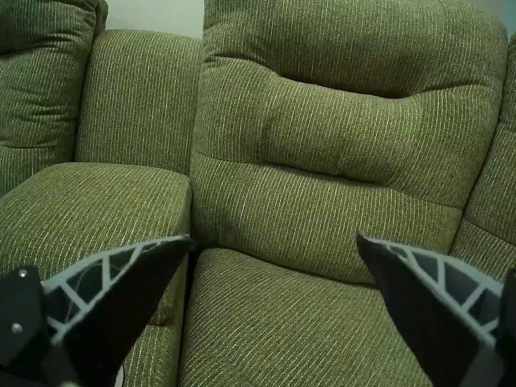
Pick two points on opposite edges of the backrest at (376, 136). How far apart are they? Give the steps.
Actual size ≈ 62.3 cm
Edge pixels: (198, 101), (484, 157)
Apparent size = √((484 − 198)² + (157 − 101)²) = 291 px
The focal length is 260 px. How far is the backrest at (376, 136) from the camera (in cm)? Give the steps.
Distance from the camera = focal length × actual size ÷ apparent size = 260 × 62.3 ÷ 291 = 55.7 cm
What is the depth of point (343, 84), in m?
0.583
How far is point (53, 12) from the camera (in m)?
0.483
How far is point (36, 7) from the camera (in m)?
0.452
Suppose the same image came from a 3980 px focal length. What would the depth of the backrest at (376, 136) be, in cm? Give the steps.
Distance from the camera = focal length × actual size ÷ apparent size = 3980 × 62.3 ÷ 291 = 852.1 cm
